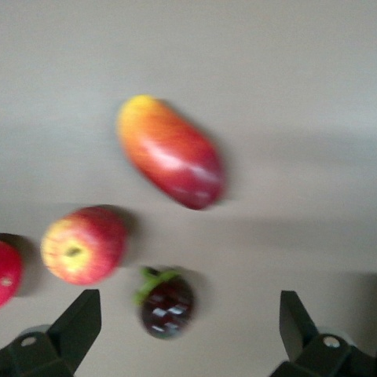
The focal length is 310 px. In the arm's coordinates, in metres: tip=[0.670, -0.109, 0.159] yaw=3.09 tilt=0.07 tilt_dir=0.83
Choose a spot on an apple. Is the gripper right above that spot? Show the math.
Apple: at (84, 244)
Going straight down, the gripper lands at: (206, 229)
Gap right in the image: about -0.103 m
Gap up in the image: about 0.004 m
Image right, in the arm's axes = (cos(yaw), sin(yaw)) = (cos(3.09), sin(3.09)) = (-0.999, 0.052)
Image up, in the arm's axes = (-sin(yaw), cos(yaw)) = (-0.052, -0.999)
Move = gap right * image right + gap up * image up = -0.103 * (-0.999, 0.052) + 0.004 * (-0.052, -0.999) = (0.103, -0.009) m
Goal = tip + move = (0.670, -0.109) + (0.103, -0.009) = (0.773, -0.118) m
Distance to move = sqrt(0.103^2 + (-0.009)^2) = 0.103 m
Lined up (within 0.02 m)? 0.103 >= 0.02, so no
